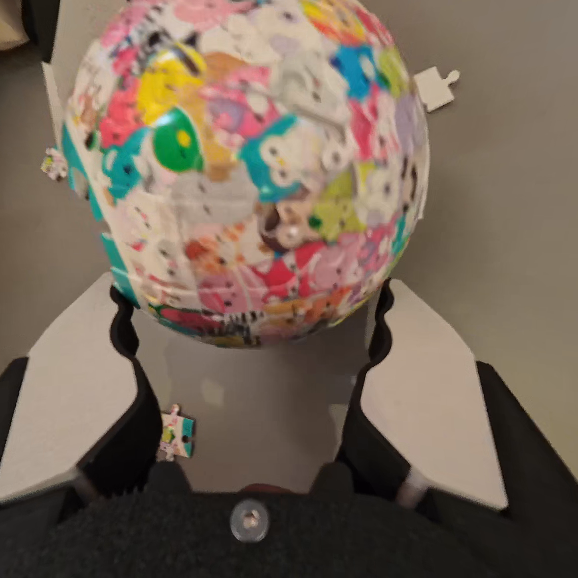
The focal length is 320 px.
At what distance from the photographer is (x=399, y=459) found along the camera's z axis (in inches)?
2.50

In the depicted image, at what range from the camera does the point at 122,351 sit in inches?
3.18

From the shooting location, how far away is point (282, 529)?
47mm

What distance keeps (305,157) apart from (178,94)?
0.097 ft

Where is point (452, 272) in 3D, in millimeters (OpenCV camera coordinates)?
(87, -9, 187)

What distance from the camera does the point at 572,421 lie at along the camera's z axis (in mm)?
168

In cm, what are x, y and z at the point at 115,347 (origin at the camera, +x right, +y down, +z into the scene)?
(-4.7, 1.6, 8.1)

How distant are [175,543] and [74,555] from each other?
0.014 meters

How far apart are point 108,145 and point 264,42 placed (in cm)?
4.1

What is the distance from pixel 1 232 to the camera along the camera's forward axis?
0.269 metres

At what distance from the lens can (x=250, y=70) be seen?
0.068 meters

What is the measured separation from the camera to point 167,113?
0.066 metres

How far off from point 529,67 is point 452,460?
0.714 ft

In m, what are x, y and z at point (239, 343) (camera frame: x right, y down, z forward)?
(-0.016, 0.017, 0.100)

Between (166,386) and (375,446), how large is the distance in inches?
7.29

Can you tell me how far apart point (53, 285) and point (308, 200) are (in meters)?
0.268

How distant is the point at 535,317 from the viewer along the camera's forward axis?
0.176 m

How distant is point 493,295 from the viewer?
0.594ft
